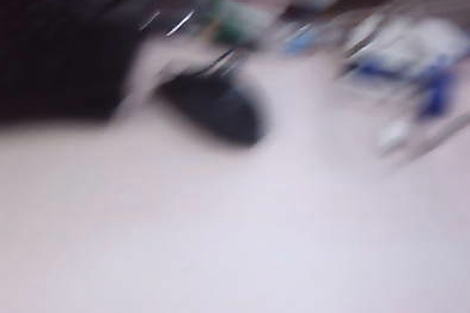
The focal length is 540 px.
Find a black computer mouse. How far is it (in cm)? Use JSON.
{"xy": [208, 98], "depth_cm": 40.6}
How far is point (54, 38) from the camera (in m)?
0.427
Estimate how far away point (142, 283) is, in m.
0.294
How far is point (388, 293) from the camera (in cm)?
30.5
